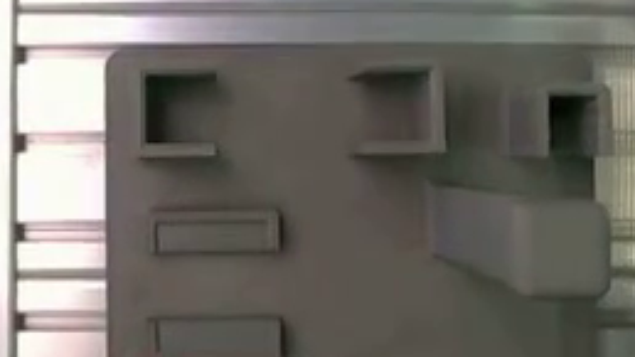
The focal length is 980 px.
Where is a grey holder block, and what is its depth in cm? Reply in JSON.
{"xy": [537, 247], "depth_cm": 29.3}
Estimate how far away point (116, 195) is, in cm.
43.1
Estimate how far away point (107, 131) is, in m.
0.43
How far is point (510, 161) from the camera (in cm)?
43.3
